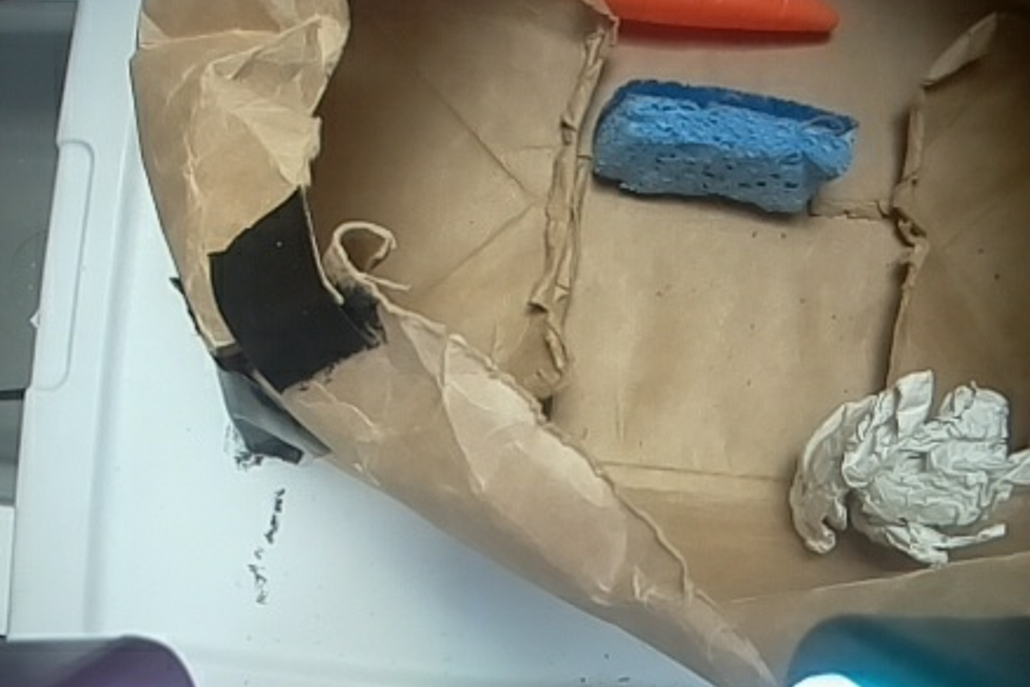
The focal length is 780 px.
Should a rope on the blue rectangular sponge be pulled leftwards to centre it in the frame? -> yes
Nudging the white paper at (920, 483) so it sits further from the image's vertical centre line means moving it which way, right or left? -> right
